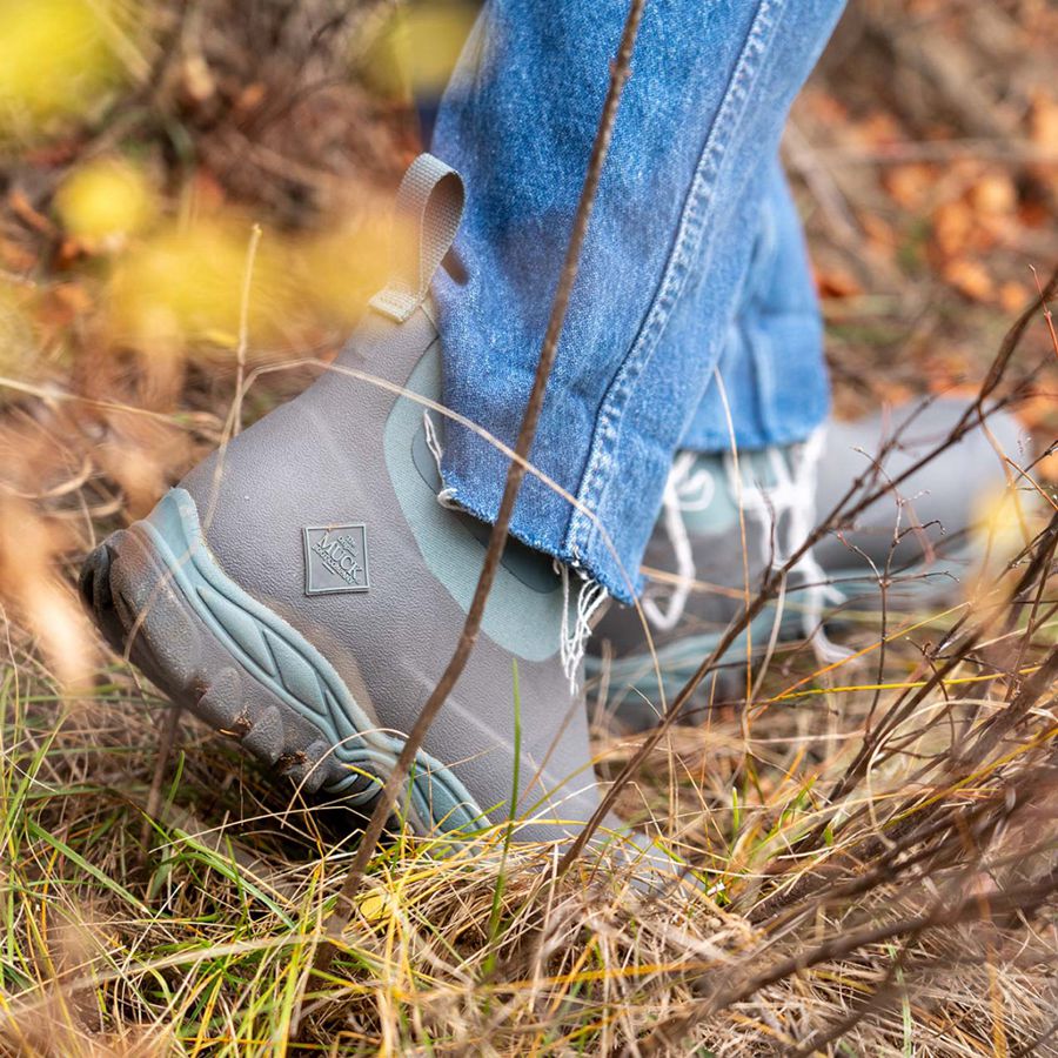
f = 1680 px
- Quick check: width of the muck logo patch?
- 2.6 centimeters
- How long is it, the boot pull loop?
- 6.8 centimeters
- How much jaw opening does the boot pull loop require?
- 2.3 centimeters
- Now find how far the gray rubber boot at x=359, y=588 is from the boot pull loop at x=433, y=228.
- 15.0 centimeters
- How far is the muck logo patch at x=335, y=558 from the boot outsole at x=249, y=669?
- 5.6 centimeters
